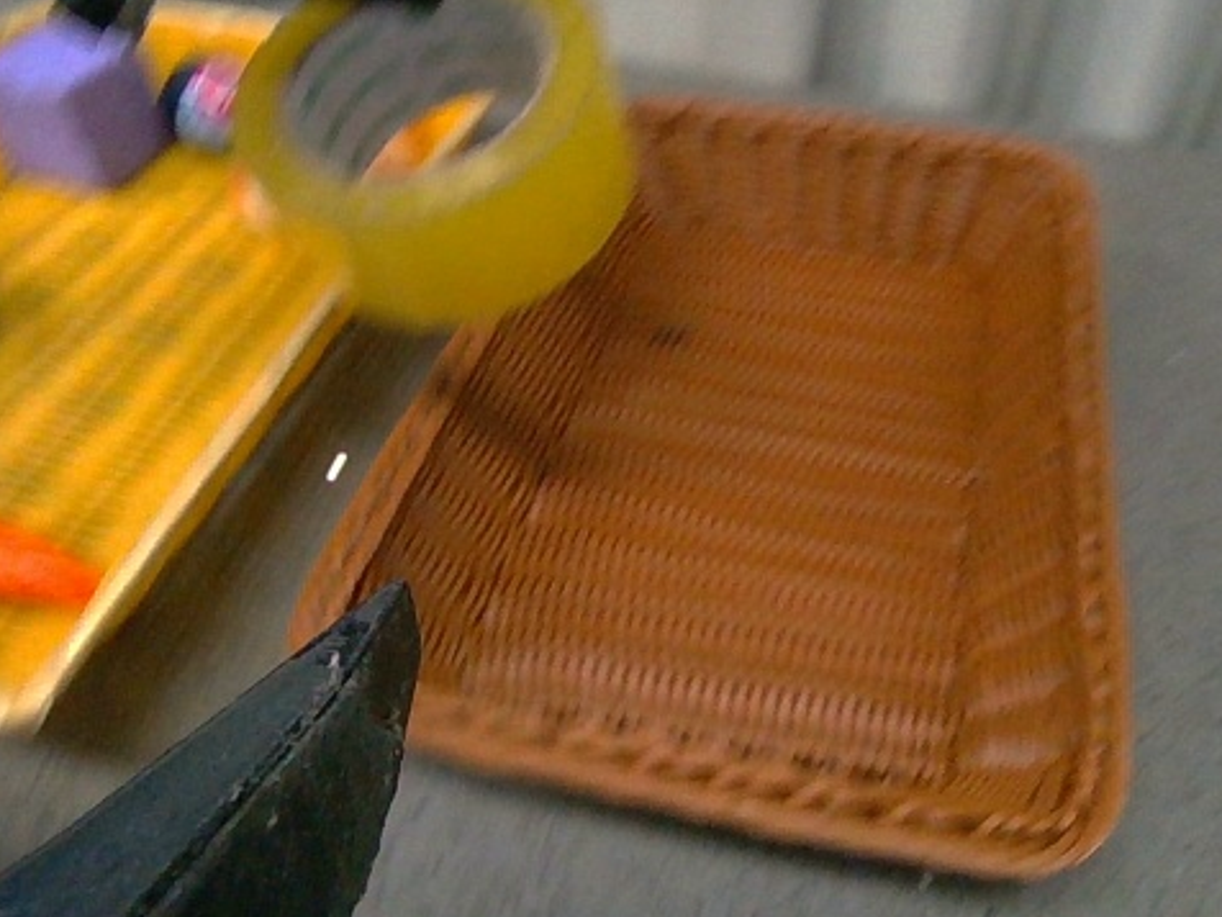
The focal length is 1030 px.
Euclidean the brown basket located at <745, 530>–the tape located at <455, 242> = 170 mm
the brown basket located at <745, 530> - width = 242 mm
deeper of the brown basket located at <745, 530> and the tape located at <455, 242> = The brown basket
